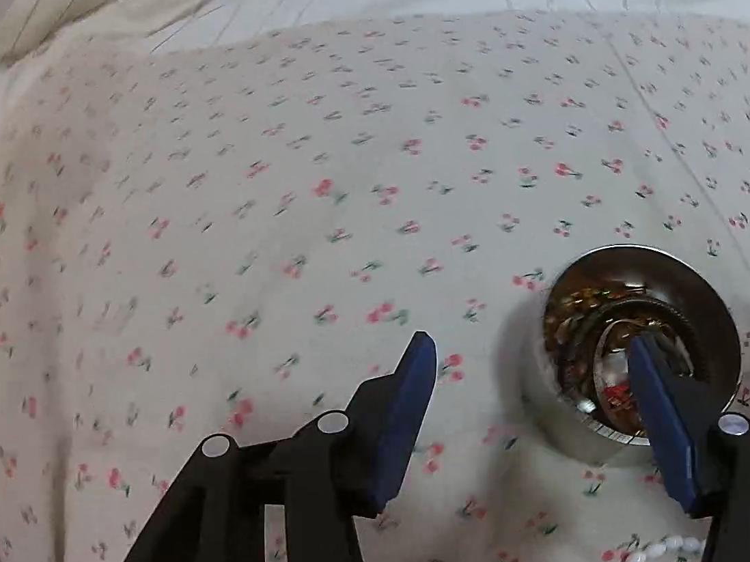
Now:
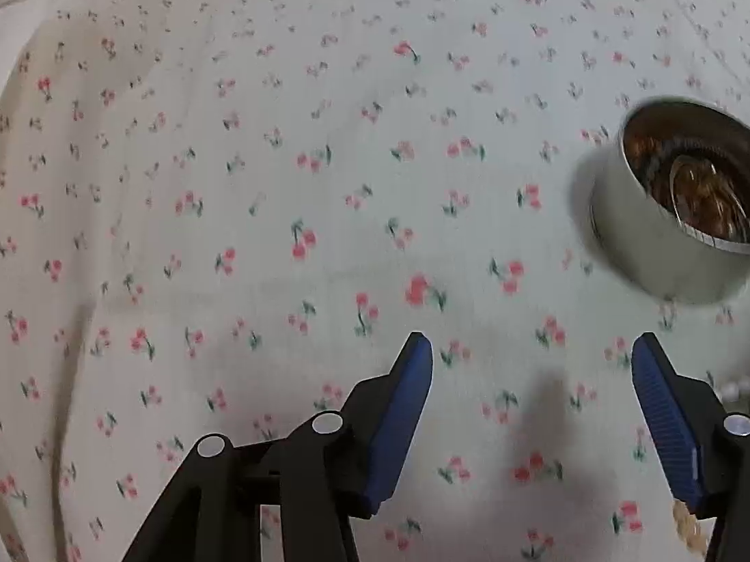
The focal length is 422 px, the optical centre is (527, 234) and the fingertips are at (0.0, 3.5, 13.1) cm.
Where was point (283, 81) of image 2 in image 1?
[224, 198]
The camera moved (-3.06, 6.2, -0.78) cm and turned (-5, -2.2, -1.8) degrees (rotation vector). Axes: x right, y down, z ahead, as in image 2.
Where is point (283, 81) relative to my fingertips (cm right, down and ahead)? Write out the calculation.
In image 1: (224, 198)
Lens distortion: too large to triangulate
Depth ~ 21.4 cm
Right of the camera ~ -14.9 cm
Down from the camera ~ -9.4 cm
Offset = (right, down, depth) - fingertips = (-14.9, -9.4, 21.4) - (0.0, 3.5, 13.1) = (-14.9, -12.9, 8.3) cm
Would the fingertips close on that exact spot? no
